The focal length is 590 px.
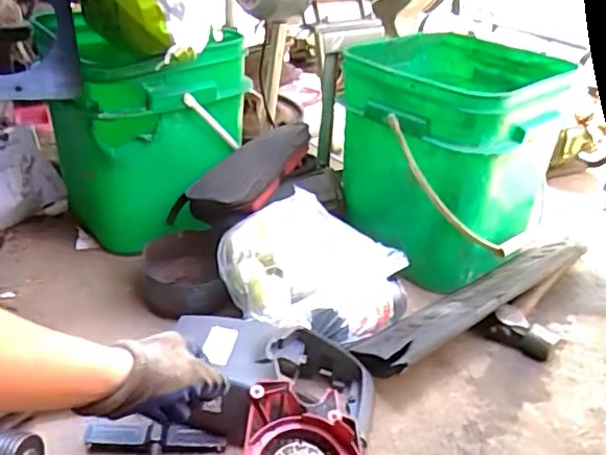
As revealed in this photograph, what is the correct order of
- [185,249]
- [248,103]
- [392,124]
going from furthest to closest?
[248,103] → [185,249] → [392,124]

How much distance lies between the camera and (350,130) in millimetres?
843

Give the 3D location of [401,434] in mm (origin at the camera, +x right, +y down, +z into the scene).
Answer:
(111, 233, 666)

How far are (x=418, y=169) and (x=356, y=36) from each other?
0.828 feet

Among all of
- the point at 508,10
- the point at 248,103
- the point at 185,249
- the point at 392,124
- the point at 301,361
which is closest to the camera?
the point at 301,361

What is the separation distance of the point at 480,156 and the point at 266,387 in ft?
1.225

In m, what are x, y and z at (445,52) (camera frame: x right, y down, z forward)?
(0.216, -0.266, 0.898)

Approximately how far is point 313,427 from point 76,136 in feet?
1.593

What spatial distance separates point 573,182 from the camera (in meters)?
1.369

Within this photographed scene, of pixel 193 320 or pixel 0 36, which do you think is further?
pixel 0 36

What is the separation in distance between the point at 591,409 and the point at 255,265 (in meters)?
0.432

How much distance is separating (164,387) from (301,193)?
0.417 m

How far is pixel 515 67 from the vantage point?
0.851 m

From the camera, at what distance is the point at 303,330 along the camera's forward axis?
688 mm

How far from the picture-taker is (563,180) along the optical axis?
1.384m

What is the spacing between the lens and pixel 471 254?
82.0cm

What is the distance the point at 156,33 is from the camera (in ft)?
1.940

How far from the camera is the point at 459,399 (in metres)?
0.708

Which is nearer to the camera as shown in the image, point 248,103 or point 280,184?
point 280,184

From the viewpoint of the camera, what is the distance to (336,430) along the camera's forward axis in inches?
22.96

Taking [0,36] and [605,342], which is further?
[0,36]

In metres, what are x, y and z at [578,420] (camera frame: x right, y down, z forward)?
(0.316, 0.221, 0.680)

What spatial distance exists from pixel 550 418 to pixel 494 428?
0.222 feet
